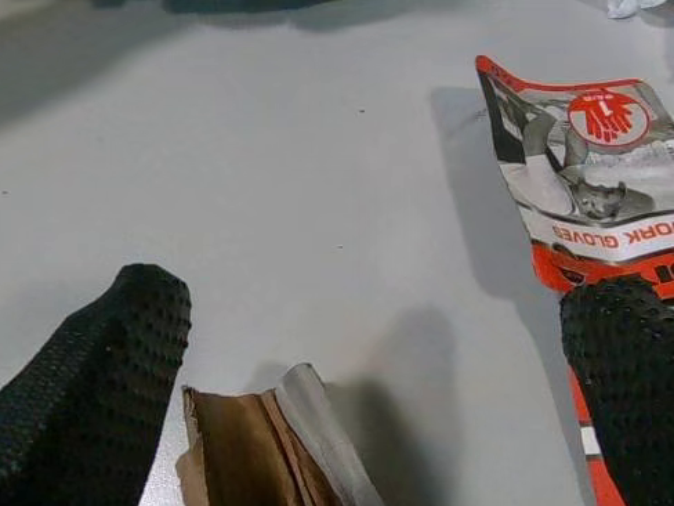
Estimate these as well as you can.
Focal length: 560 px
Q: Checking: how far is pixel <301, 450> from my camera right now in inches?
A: 4.8 inches
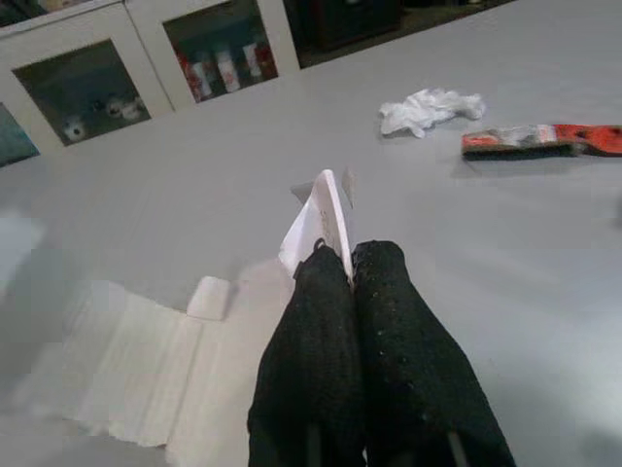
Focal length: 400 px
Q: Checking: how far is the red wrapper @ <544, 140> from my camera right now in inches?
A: 11.8 inches
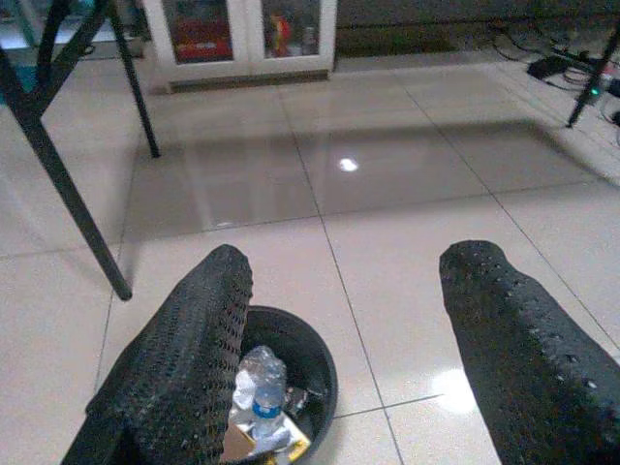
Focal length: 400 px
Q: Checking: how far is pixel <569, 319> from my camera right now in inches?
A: 2.7 inches
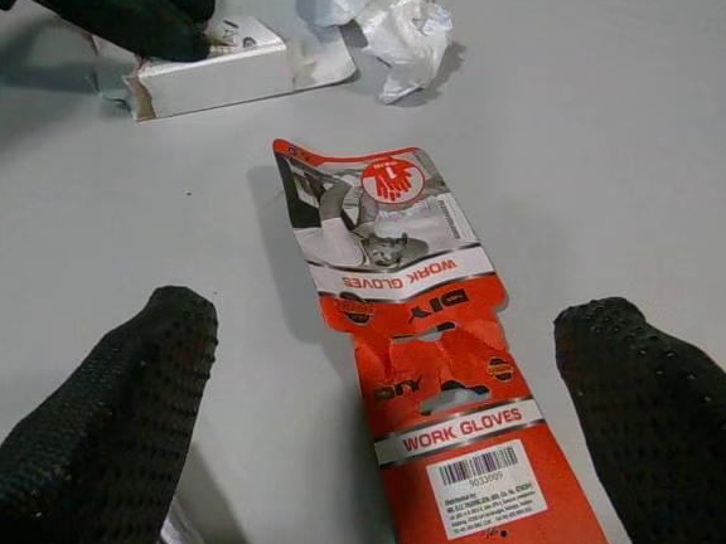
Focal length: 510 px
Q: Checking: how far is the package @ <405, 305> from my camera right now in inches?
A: 6.4 inches
